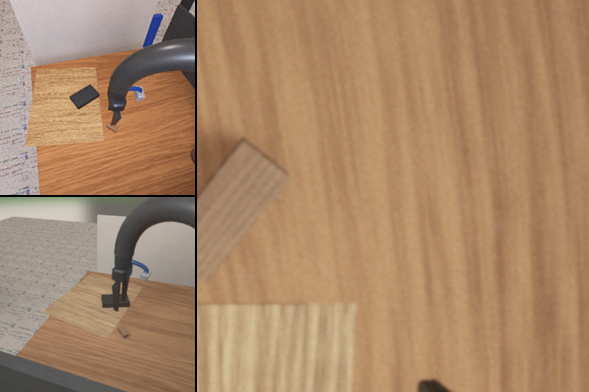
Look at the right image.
- Depth estimate for the block at column 224, row 210, please.
- From where the picture was taken, the block at column 224, row 210 is about 24.6 cm away.
- Looking at this photo, would you say pixel column 345, row 68 is nearer to the camera than pixel column 504, row 380?
- yes
- What's the depth to pixel column 256, row 184?
- The estimated depth of pixel column 256, row 184 from the camera is 24.7 cm.
- From the viewpoint of this shot, is pixel column 568, row 378 under 13 cm away?
- no
- How far is pixel column 256, row 184 from the block at column 224, row 210?
- Taking depth into account, pixel column 256, row 184 and the block at column 224, row 210 are 1.6 cm apart.
